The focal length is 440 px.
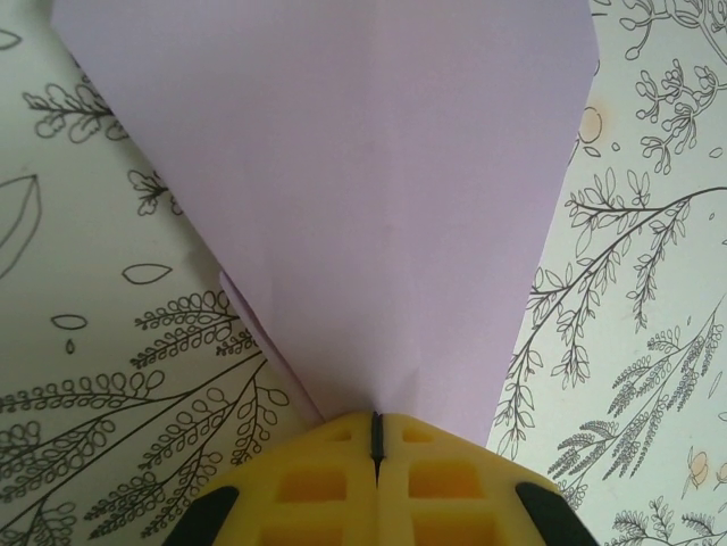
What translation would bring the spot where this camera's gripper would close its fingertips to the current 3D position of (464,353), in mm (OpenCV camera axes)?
(21, -16, 10)

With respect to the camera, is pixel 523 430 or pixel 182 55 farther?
pixel 523 430

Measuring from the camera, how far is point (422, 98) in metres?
0.09

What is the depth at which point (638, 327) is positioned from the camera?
0.433 feet

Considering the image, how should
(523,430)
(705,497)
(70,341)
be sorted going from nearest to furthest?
(70,341) → (523,430) → (705,497)

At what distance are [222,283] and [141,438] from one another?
0.03m

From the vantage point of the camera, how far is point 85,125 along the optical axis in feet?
0.21

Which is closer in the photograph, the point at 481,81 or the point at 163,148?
the point at 163,148

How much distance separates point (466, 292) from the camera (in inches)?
4.01

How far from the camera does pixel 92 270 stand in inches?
2.69

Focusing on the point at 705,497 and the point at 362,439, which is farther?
the point at 705,497

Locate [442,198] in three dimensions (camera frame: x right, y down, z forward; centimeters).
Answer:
(1.6, -1.6, 9.6)

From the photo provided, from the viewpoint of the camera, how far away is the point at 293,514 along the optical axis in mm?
58

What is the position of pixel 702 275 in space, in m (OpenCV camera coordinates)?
(0.110, 0.001, 0.143)

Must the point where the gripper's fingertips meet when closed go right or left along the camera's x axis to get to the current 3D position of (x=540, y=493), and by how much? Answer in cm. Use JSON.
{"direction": "right", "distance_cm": 2.2}

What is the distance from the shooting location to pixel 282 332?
83 millimetres

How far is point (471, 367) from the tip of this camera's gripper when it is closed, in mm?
29

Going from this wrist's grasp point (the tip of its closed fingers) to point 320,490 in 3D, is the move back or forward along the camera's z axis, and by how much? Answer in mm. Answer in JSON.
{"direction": "back", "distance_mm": 22}

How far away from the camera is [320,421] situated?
0.09 m

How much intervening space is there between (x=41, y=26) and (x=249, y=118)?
30 mm

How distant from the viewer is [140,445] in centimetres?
7.5

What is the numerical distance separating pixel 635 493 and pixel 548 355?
0.07 metres

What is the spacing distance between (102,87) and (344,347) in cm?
6.0

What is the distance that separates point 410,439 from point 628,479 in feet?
0.34

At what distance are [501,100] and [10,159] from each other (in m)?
0.09

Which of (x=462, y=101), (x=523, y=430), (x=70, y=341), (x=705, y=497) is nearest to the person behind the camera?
(x=70, y=341)

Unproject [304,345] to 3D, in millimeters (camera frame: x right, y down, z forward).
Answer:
(-12, 14, 86)
